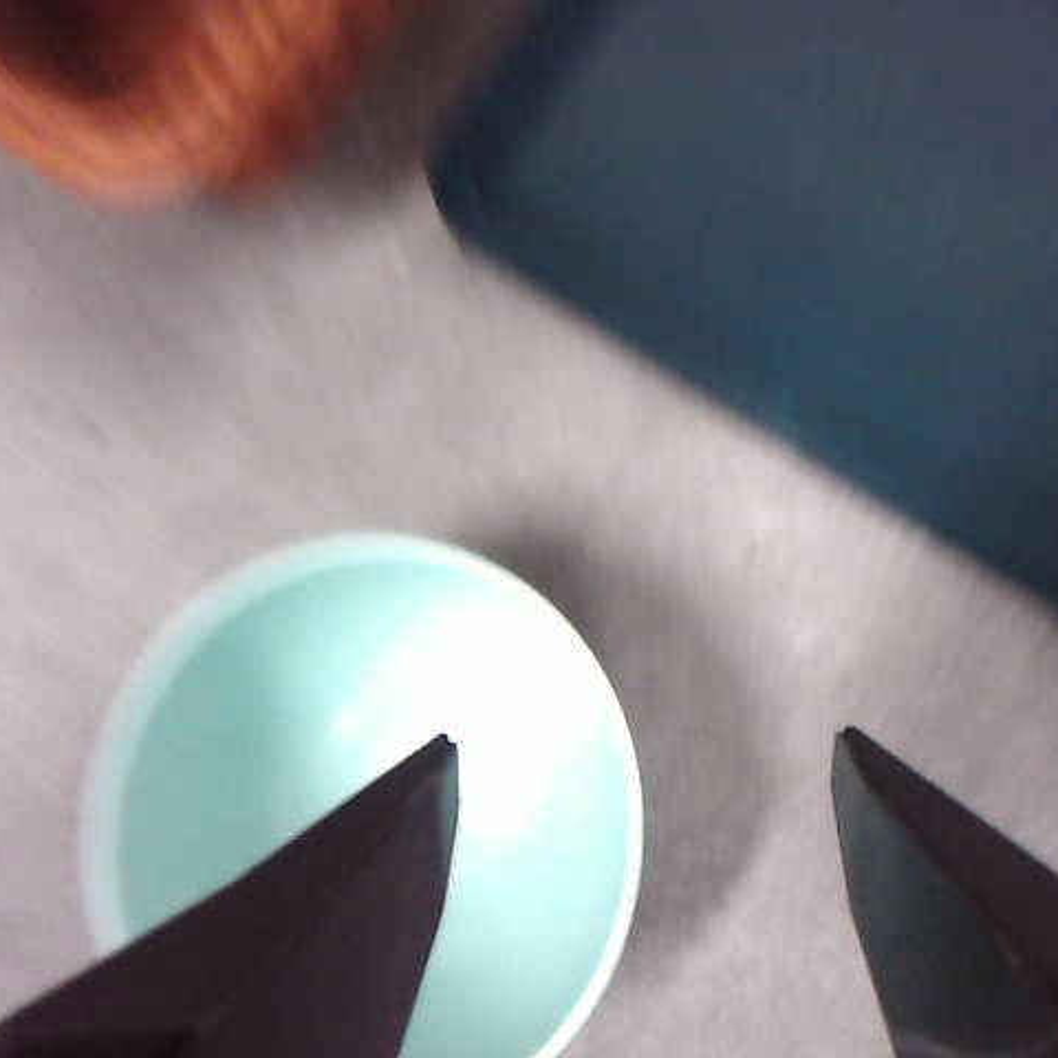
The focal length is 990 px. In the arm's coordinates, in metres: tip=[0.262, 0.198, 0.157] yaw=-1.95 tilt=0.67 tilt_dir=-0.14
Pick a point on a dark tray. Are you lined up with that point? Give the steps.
Dark tray: pixel (999, 247)
Going straight down, the gripper lands at: (741, 789)
Offset right in the image ~ 0.073 m
Offset up in the image ~ 0.142 m
Image right, in the arm's axes = (cos(yaw), sin(yaw)) = (cos(-1.95), sin(-1.95)) = (-0.370, -0.929)
Image up, in the arm's axes = (-sin(yaw), cos(yaw)) = (0.929, -0.370)
Move = offset right * image right + offset up * image up = 0.073 * (-0.370, -0.929) + 0.142 * (0.929, -0.370) = (0.105, -0.120) m
New position = tip + move = (0.262, 0.198) + (0.105, -0.120) = (0.367, 0.078) m
Distance to move = sqrt(0.105**2 + (-0.120)**2) = 0.159 m
Lined up (within 0.02 m)? 0.159 >= 0.02, so no
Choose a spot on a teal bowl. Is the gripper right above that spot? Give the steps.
Teal bowl: pixel (338, 651)
Going straight down, the gripper lands at: (741, 789)
Offset right in the image ~ -0.093 m
Offset up in the image ~ 0.031 m
Image right, in the arm's axes = (cos(yaw), sin(yaw)) = (cos(-1.95), sin(-1.95)) = (-0.370, -0.929)
Image up, in the arm's axes = (-sin(yaw), cos(yaw)) = (0.929, -0.370)
Move = offset right * image right + offset up * image up = -0.093 * (-0.370, -0.929) + 0.031 * (0.929, -0.370) = (0.063, 0.075) m
New position = tip + move = (0.262, 0.198) + (0.063, 0.075) = (0.325, 0.273) m
Distance to move = sqrt(0.063**2 + 0.075**2) = 0.098 m
Lined up (within 0.02 m)? 0.098 >= 0.02, so no
